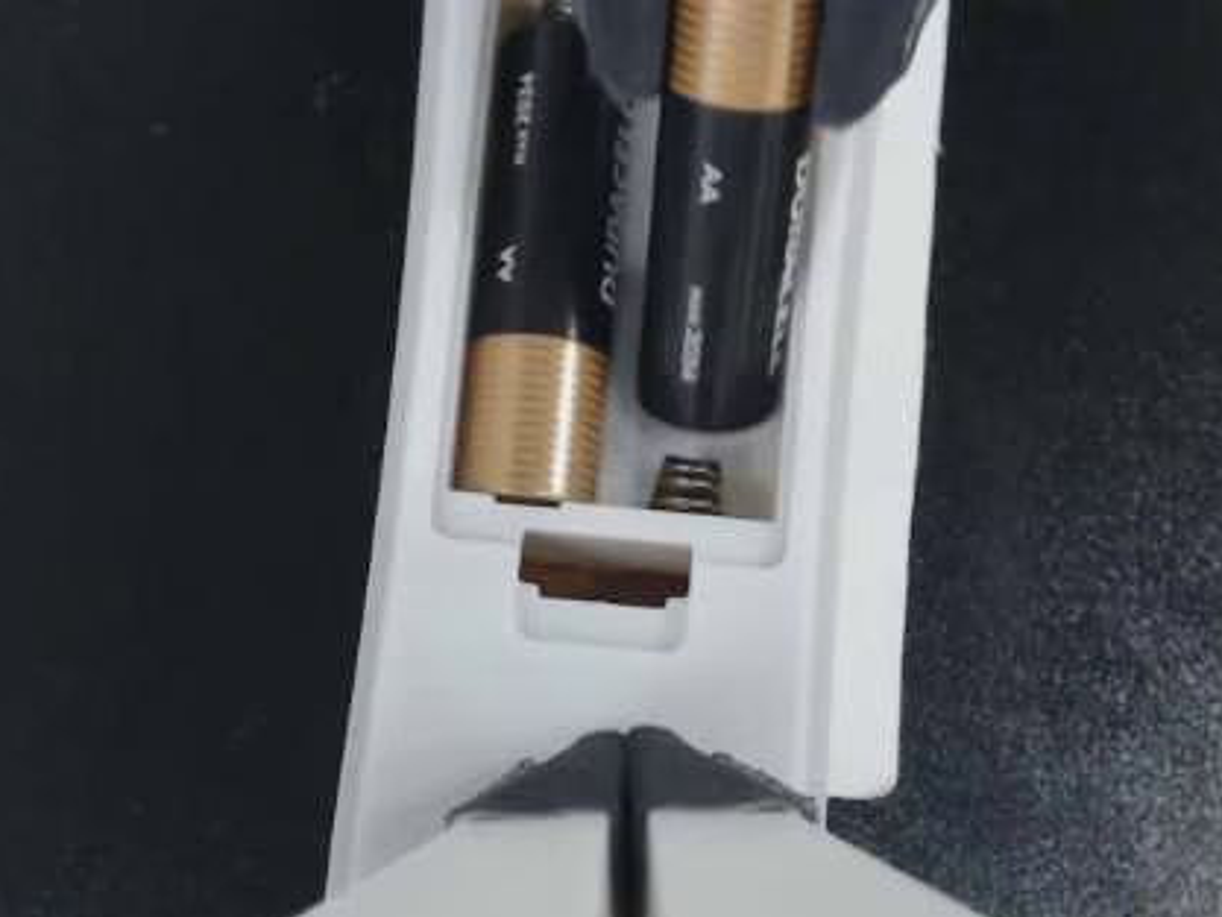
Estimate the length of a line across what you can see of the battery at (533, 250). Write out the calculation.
Physical size ≈ 1.3 cm
Endpoints: (478, 245), (618, 258)
Apparent size = √((618 − 478)² + (258 − 245)²) = 141 px
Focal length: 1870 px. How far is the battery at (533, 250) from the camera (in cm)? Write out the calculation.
Depth = focal length × physical size / apparent size = 1870 × 1.3 / 141 = 17.2 cm
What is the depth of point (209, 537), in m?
0.19
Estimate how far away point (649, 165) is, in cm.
18.1
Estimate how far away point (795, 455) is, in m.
0.18
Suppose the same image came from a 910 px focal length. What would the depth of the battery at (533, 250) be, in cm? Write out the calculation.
Depth = focal length × physical size / apparent size = 910 × 1.3 / 141 = 8.4 cm
